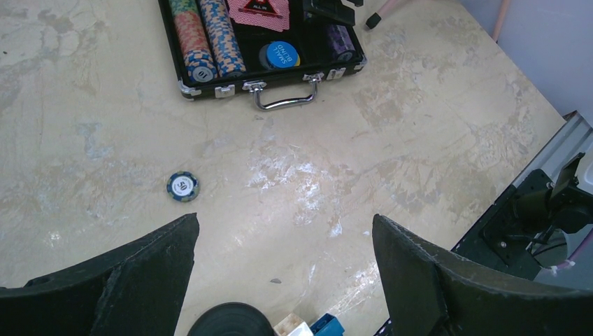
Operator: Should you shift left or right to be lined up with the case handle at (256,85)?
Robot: Left
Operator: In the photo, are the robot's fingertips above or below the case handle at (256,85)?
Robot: Below
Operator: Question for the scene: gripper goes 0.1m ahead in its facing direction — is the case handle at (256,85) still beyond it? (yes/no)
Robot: Yes
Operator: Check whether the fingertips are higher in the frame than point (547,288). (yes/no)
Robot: Yes
